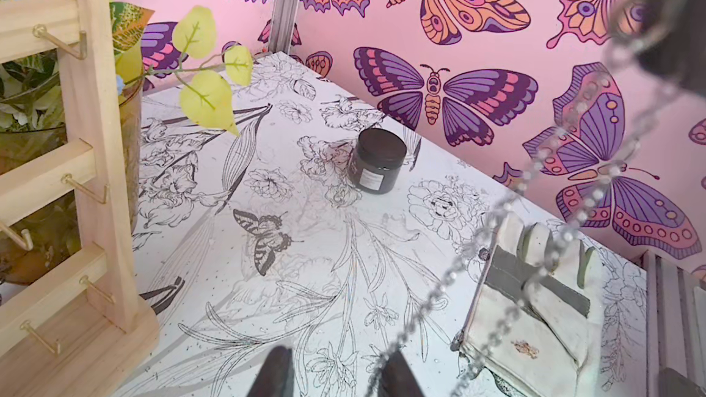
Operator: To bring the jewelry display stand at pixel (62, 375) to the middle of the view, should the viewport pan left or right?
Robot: left
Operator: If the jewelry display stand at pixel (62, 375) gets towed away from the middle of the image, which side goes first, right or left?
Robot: left
